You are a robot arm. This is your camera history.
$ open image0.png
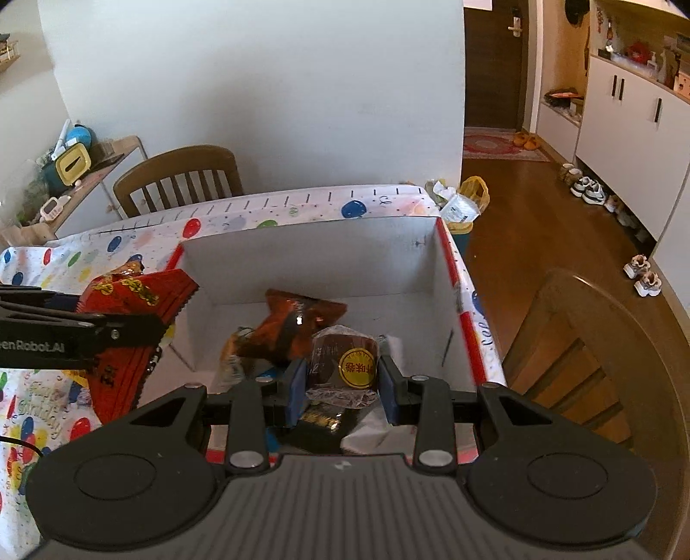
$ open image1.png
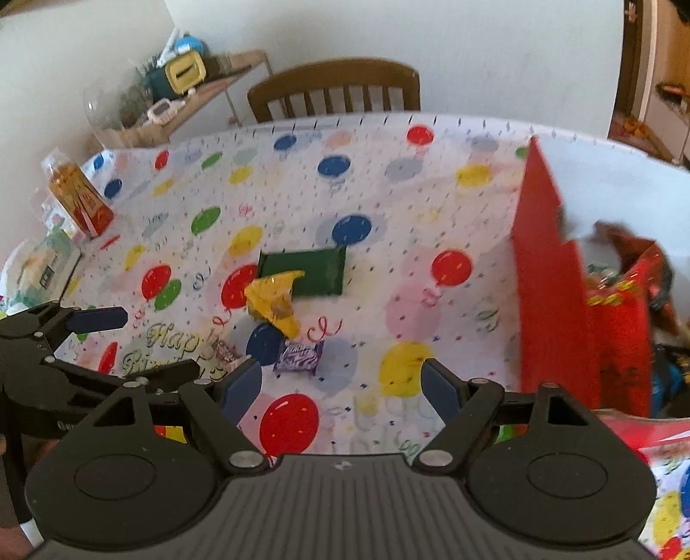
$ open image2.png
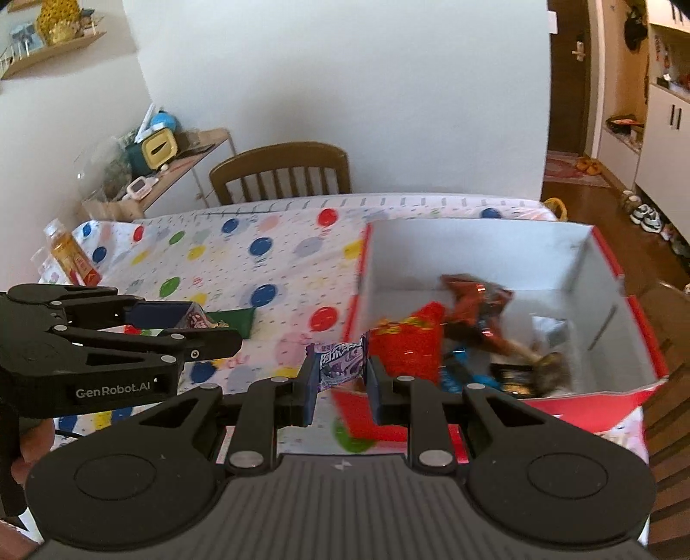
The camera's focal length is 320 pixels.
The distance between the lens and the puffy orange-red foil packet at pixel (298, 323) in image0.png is 290 mm.
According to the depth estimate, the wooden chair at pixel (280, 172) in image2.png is 926 mm from the camera.
